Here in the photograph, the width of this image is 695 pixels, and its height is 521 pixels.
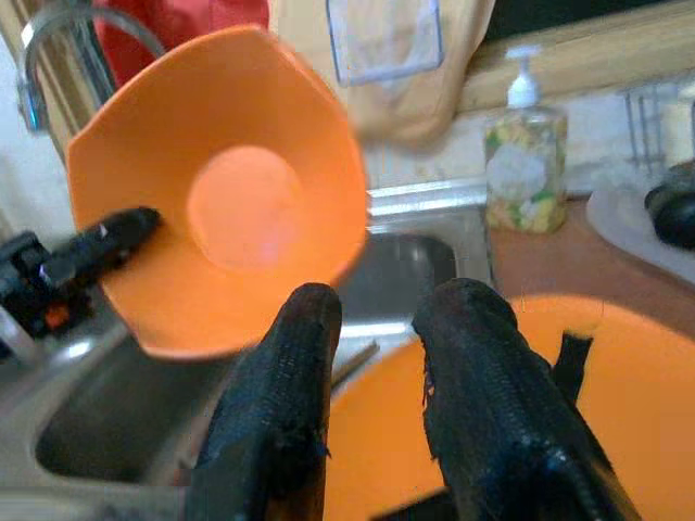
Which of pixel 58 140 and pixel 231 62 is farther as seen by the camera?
pixel 58 140

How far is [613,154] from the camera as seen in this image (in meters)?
0.527

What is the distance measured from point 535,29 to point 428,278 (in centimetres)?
33.5

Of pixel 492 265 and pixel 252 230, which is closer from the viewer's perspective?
pixel 252 230

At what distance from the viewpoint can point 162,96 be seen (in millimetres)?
285

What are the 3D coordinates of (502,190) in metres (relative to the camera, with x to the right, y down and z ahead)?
(0.167, -0.071, 0.468)

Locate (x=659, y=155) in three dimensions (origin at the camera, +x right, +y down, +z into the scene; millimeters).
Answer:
(359, -116, 497)

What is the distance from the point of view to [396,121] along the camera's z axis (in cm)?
57.1

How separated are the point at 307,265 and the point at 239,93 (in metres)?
0.118

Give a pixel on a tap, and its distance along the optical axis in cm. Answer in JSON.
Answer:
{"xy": [34, 100], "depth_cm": 49.3}

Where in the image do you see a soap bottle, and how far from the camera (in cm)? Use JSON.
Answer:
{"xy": [523, 163], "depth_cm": 44.1}

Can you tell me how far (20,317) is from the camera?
0.259 m

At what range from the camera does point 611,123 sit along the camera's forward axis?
51.6cm

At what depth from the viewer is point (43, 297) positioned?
265mm

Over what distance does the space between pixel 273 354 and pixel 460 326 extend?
34mm

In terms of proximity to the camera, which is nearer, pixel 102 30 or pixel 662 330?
pixel 662 330

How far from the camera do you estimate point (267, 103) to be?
0.887 ft

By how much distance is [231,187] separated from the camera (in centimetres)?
30.8

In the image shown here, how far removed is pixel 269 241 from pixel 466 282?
217 mm
